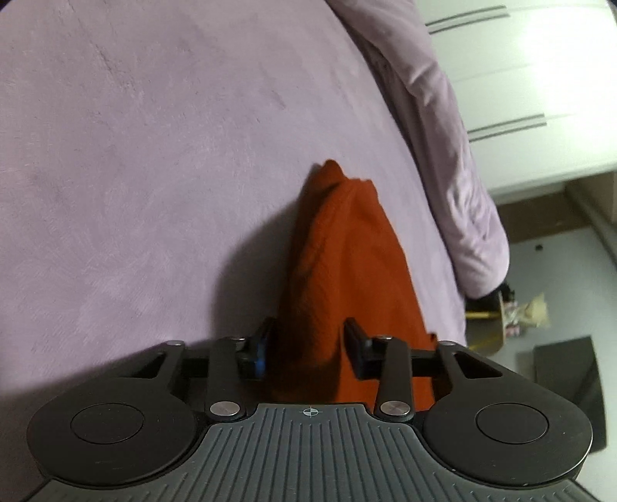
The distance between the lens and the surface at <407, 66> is 0.506 m.
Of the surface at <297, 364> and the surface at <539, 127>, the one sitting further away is the surface at <539, 127>.
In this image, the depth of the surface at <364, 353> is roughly 0.102 m.
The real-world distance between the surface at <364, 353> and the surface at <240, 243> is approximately 0.082 m.
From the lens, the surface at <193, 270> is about 0.118 m away.
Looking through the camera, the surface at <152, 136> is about 0.108 m away.
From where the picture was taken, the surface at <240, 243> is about 0.145 m away.
